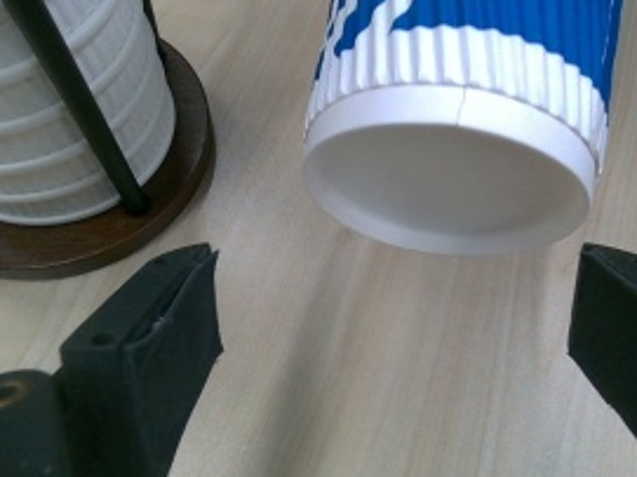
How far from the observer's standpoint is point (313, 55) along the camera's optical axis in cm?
22.1

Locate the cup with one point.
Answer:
(452, 182)

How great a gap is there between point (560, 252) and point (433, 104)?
0.137m

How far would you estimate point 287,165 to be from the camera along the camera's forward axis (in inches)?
7.65

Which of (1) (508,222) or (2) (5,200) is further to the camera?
(2) (5,200)

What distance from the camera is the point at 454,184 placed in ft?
0.300

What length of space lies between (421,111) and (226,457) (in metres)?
0.117

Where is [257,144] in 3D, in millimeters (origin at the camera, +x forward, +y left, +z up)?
(197, 23, 36)

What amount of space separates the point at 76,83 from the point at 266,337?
9.0 centimetres

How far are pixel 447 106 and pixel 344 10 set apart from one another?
33 mm

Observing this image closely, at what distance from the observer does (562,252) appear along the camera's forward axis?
0.616 feet

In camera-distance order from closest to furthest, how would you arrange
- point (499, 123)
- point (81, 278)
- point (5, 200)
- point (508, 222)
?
point (499, 123) → point (508, 222) → point (5, 200) → point (81, 278)

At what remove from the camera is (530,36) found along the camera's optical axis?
0.257ft

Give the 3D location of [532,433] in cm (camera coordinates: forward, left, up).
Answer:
(15.7, -6.8, -6.2)

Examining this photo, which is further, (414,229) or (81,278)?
(81,278)

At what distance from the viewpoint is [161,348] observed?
0.074 meters

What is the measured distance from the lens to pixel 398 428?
0.155 m

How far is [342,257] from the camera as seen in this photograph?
0.179 m
